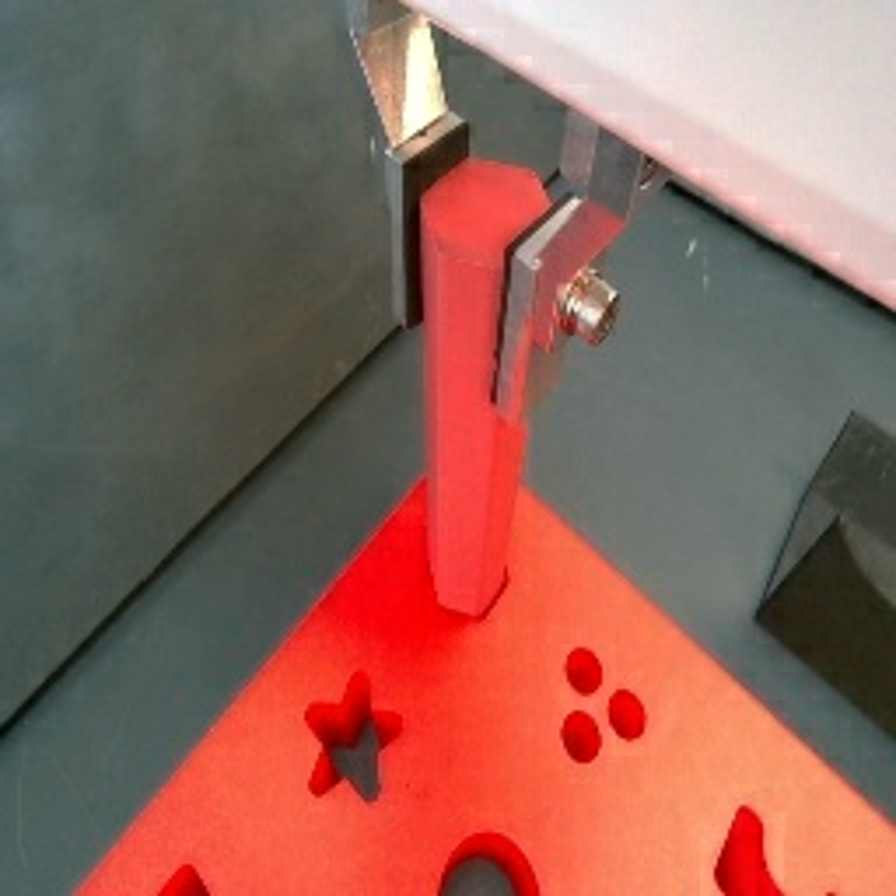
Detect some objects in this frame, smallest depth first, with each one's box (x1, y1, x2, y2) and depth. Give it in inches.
- red board with holes: [80, 486, 896, 896], 8.7 in
- black plastic block: [756, 416, 896, 738], 9.6 in

